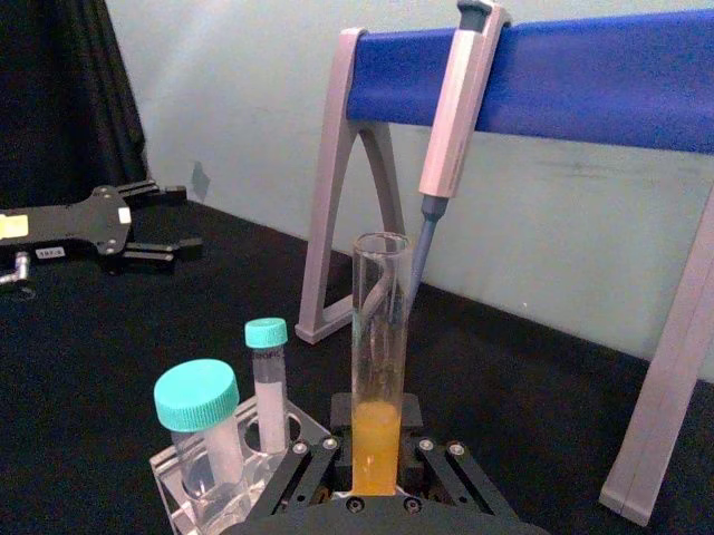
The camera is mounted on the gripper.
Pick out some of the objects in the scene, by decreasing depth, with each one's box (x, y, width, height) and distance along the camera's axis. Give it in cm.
1. black curtain: [0, 0, 146, 208], 84.7 cm
2. plastic tube with teal cap: [245, 318, 45, 136], 22.2 cm
3. clear tube rack: [149, 397, 180, 138], 21.1 cm
4. plastic tube with teal cap: [154, 359, 96, 176], 17.8 cm

